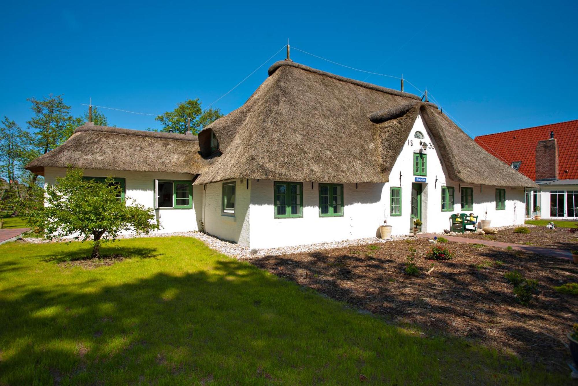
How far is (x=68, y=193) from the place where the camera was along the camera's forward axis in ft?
25.6

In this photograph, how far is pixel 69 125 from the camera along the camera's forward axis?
30.8 m

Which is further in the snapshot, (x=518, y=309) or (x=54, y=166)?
(x=54, y=166)

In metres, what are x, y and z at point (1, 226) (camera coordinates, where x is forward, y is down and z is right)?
(16.95, 1.94, -16.43)

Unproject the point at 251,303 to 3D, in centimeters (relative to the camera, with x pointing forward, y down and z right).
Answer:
(533, 198, -68)

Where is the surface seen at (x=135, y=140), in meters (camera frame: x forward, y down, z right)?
(14.21, -2.50, -7.37)

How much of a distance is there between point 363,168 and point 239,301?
26.0 feet

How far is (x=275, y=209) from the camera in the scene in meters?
10.4

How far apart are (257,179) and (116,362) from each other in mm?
7055

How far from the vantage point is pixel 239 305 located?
5.18 metres

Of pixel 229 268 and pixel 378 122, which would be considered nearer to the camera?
pixel 229 268

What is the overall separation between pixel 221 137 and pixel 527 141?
29228 mm

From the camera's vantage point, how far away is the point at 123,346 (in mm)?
3734

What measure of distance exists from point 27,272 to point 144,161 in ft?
23.6

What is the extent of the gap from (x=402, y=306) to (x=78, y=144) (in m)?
14.1

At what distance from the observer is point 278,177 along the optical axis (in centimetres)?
950

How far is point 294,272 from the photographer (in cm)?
756

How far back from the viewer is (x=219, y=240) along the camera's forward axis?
12.2 meters

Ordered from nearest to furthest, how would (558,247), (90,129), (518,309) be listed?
(518,309), (558,247), (90,129)

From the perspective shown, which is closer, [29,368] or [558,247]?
[29,368]

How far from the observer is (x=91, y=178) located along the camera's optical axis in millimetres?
12703

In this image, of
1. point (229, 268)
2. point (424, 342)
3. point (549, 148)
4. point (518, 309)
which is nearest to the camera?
point (424, 342)

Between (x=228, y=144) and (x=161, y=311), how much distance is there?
28.4ft
